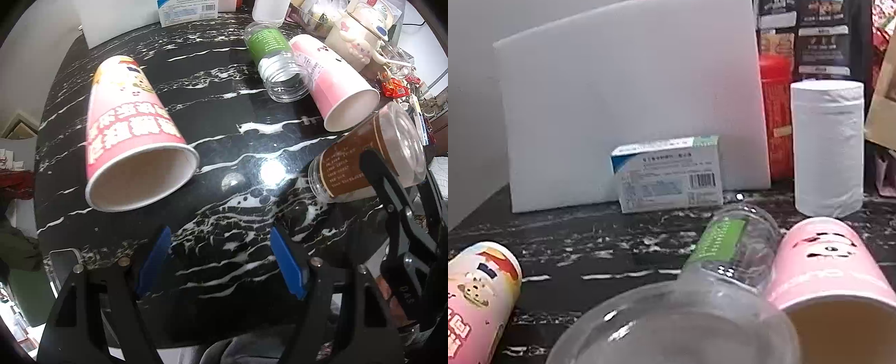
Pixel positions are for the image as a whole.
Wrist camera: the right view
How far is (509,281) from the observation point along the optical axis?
0.303m

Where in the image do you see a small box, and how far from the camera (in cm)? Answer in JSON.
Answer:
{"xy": [668, 174], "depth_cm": 47.2}

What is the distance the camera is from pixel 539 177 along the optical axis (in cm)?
55.8

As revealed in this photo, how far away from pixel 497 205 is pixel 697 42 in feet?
1.294

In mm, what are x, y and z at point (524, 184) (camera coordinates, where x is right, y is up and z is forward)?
(-205, 4, 565)

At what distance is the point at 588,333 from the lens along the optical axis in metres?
0.095

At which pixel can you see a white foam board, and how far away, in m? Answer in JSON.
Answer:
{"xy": [627, 95], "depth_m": 0.508}

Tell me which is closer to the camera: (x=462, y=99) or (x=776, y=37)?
(x=776, y=37)

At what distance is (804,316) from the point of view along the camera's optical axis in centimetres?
15.2

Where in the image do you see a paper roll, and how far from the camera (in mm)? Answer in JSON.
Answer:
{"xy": [827, 146], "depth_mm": 385}

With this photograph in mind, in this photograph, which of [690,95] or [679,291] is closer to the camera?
[679,291]

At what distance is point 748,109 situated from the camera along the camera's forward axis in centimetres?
47.4

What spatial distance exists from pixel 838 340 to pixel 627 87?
0.414m

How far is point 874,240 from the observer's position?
349mm

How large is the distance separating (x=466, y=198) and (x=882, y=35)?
823mm

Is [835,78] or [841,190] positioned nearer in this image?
[841,190]

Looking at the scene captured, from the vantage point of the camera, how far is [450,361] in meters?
0.188

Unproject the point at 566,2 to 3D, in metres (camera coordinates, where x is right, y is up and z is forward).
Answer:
(-0.186, 0.325, 0.689)

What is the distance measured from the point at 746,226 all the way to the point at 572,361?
20.9 centimetres

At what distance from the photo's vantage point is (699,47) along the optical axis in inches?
18.45
